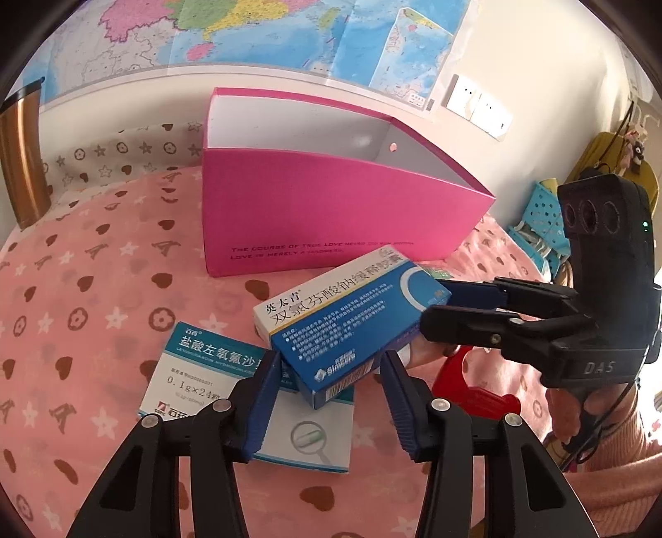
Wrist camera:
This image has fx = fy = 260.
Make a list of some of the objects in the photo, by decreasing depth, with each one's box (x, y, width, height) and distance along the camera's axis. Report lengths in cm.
- white wall socket: [470, 93, 43, 46], 40.7 cm
- white wall socket: [446, 75, 35, 45], 36.8 cm
- red plastic object: [432, 346, 89, 74], 15.6 cm
- pink cardboard box: [202, 88, 292, 188], 14.4 cm

